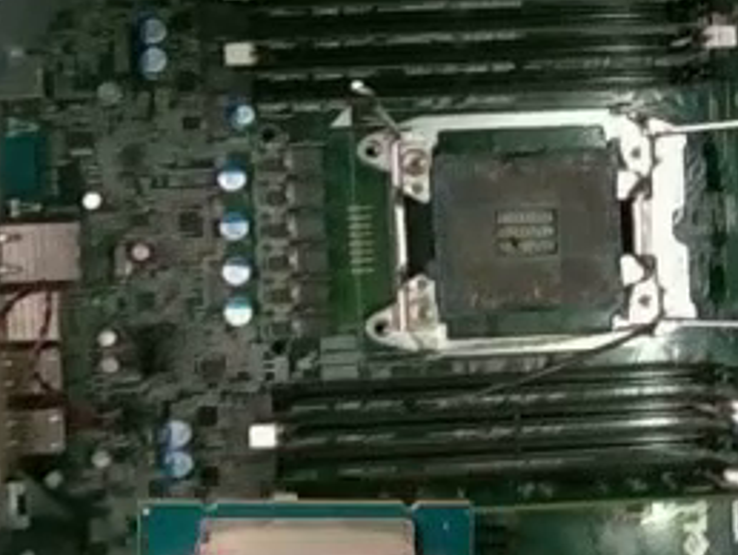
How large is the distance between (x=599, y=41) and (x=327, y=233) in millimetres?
105

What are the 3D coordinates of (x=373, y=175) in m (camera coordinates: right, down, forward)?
(0.001, -0.032, 0.357)

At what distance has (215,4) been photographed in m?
0.34

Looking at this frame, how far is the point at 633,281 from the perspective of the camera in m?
0.37

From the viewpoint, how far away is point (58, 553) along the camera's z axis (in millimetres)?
333

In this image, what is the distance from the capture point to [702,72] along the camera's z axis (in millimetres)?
366

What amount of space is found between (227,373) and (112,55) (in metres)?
0.11

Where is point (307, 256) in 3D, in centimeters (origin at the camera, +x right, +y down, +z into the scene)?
(-2.0, -0.7, 35.1)

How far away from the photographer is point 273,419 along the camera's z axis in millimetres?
343

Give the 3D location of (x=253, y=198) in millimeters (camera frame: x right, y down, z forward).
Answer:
(-37, -25, 352)

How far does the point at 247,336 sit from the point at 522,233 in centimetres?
9.2

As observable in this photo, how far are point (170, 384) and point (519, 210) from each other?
12.2cm

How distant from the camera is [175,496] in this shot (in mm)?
352

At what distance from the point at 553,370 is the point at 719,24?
0.12 meters

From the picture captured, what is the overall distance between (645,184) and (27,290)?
0.630 ft

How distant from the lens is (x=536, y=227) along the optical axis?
0.36 m

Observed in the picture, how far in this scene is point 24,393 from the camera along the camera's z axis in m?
0.33

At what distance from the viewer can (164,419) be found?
35.1 centimetres
